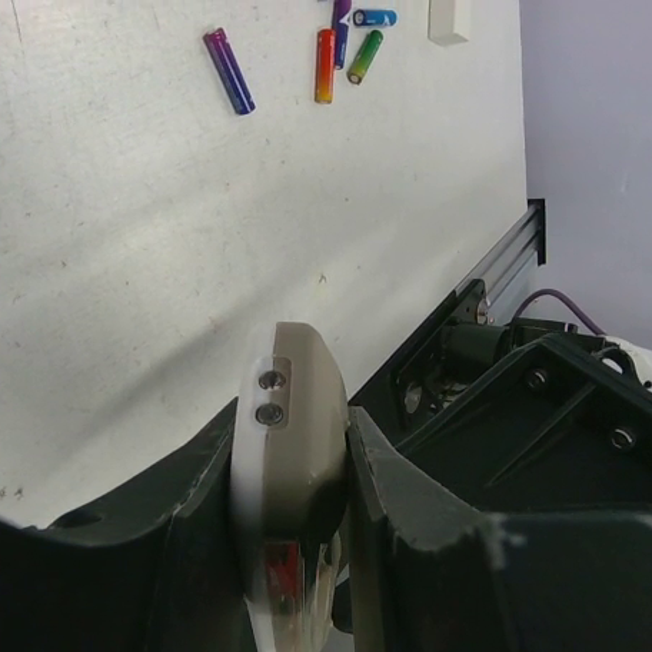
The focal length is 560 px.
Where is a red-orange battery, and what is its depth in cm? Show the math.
Position in the image: (326, 36)
Edge pixels: (323, 103), (327, 29)
Size in the image = √((327 − 323)² + (103 − 29)²) = 74 px
True size ≈ 4.4 cm
Depth = focal length × true size / size in the image = 560 × 4.4 / 74 = 33.3 cm
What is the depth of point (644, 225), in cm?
67.4
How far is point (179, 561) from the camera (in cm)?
6.9
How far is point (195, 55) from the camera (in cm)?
28.3
